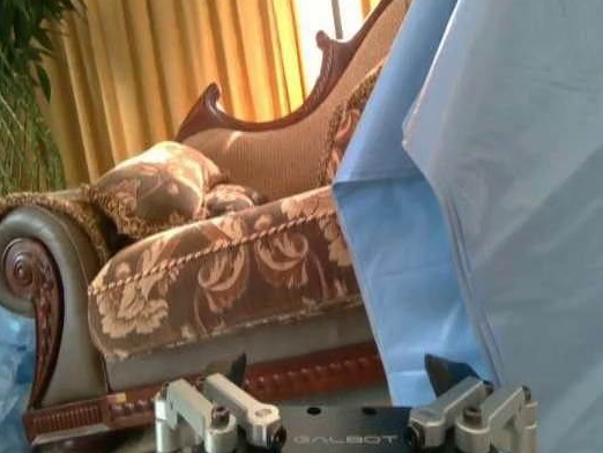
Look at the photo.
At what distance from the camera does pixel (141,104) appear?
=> 264.9 cm
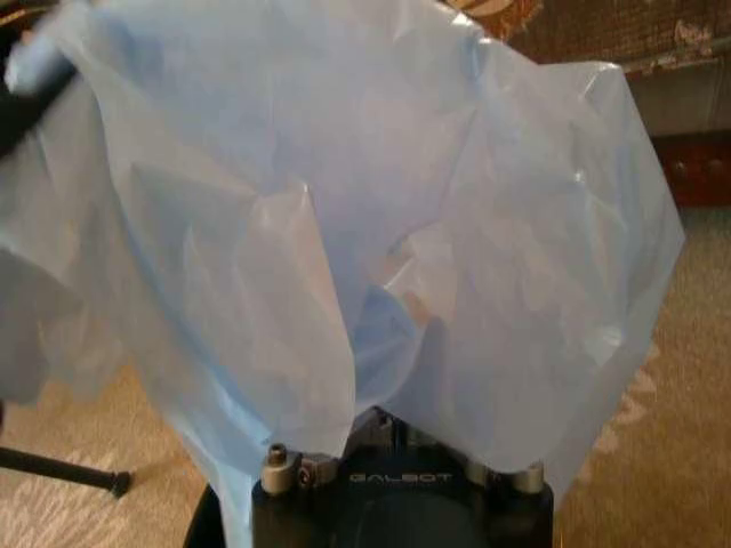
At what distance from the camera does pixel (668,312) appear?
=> 54.3 cm
